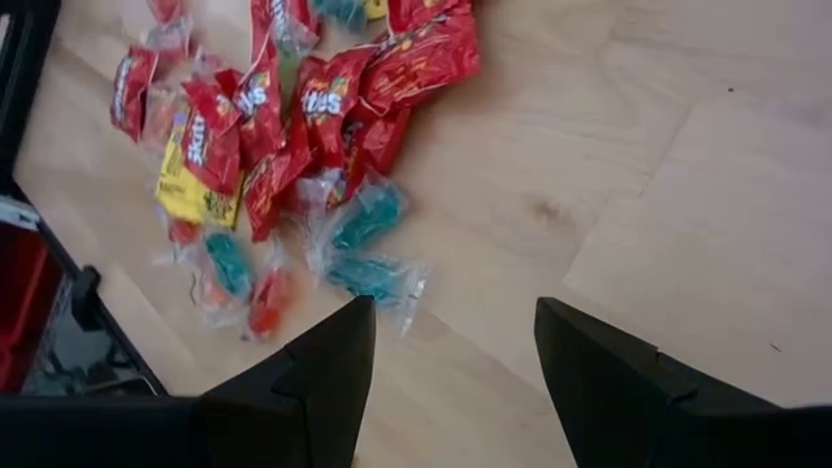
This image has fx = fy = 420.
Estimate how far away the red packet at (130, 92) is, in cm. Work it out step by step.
True span ~ 7.5 cm
Edge pixels: (122, 129), (141, 47)
Span in pixels = sqrt((141 - 122)**2 + (129 - 47)**2) = 84 px
Distance from the camera = focal length * true span / span in pixels = 420 * 7.5 / 84 = 37.5 cm
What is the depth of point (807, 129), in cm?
14.8
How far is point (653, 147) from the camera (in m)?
0.172
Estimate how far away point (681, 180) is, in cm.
16.6
